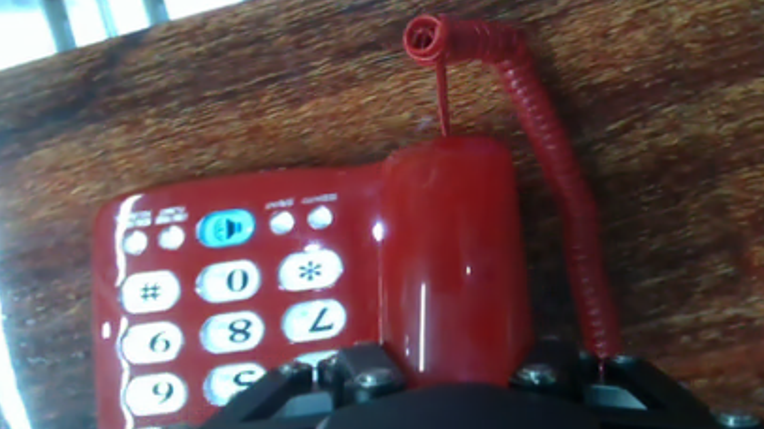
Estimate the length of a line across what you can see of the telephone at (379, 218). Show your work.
Actual size ≈ 19.3 cm
Opposite edges: (92, 280), (580, 175)
Size in pixels = √((580 - 92)² + (280 - 175)²) = 499 px
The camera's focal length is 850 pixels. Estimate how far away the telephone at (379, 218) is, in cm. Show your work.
Distance = focal length · actual size / size in pixels = 850 · 19.3 / 499 = 32.9 cm
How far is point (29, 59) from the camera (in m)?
0.352
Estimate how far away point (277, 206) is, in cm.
32.4
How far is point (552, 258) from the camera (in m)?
0.352
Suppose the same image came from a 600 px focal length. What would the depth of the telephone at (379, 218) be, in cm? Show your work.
Distance = focal length · actual size / size in pixels = 600 · 19.3 / 499 = 23.2 cm
